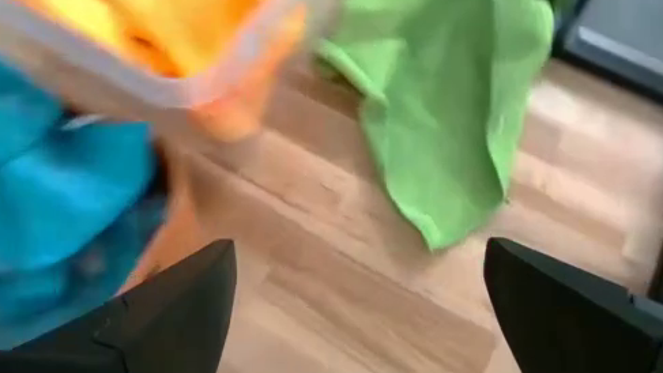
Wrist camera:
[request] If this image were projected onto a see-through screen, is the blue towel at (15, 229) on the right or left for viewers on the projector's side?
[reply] left
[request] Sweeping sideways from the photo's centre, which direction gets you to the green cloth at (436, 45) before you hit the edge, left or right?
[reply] right
